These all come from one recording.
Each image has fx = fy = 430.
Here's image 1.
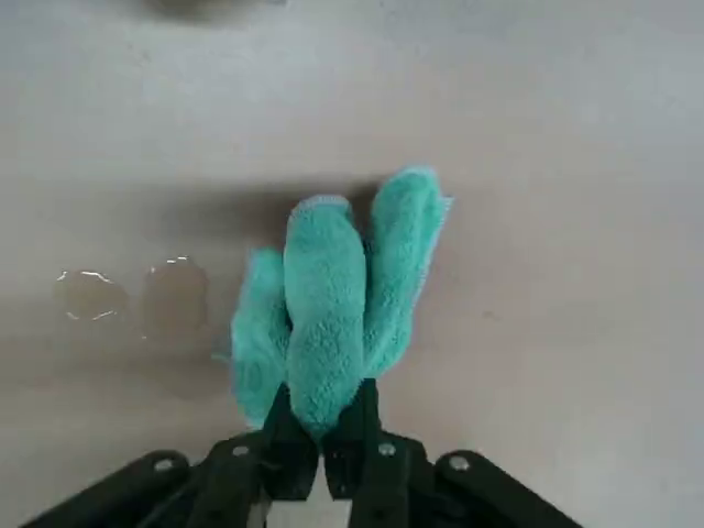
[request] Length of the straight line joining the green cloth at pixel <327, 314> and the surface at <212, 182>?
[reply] 0.137 m
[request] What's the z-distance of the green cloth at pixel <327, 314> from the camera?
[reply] 0.132 m
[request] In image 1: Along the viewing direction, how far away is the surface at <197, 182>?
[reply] 0.231 m
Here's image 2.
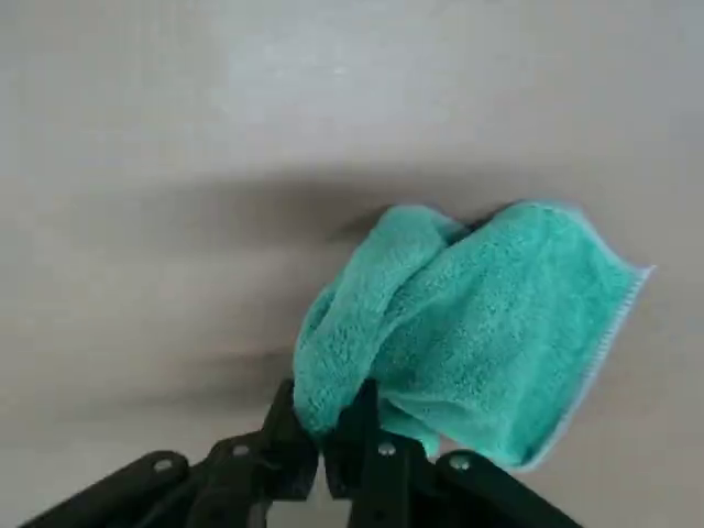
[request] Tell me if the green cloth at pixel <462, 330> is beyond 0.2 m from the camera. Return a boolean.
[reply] false
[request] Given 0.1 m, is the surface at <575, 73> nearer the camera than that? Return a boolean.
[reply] false
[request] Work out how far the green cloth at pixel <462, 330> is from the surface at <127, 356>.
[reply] 0.149 m
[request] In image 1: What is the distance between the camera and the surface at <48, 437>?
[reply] 0.256 m
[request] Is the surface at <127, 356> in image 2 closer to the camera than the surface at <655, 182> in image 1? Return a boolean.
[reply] true
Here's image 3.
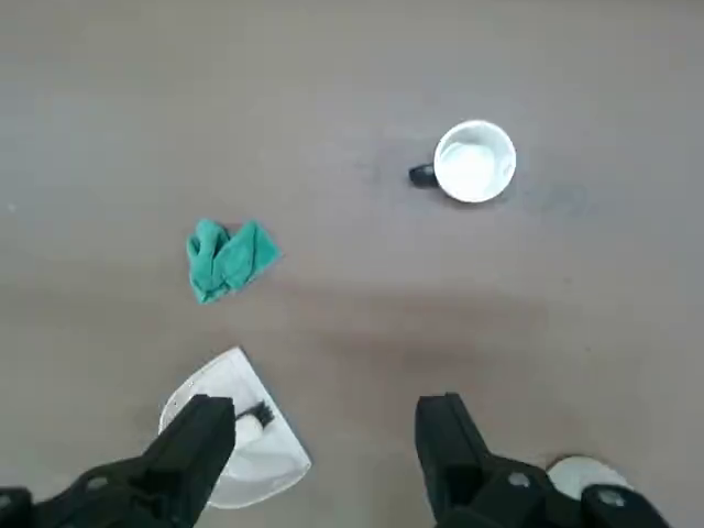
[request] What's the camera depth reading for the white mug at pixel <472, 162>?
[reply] 0.575 m
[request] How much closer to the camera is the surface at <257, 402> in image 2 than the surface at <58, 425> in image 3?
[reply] 0.521 m
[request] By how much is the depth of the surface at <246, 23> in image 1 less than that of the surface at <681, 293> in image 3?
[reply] 0.368 m
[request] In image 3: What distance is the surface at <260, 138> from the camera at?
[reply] 0.617 m
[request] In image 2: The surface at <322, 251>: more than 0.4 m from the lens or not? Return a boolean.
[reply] false
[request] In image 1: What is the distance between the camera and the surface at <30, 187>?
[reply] 0.214 m
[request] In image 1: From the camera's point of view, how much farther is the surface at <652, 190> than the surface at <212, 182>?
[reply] 0.063 m
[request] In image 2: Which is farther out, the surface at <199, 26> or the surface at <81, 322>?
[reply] the surface at <81, 322>
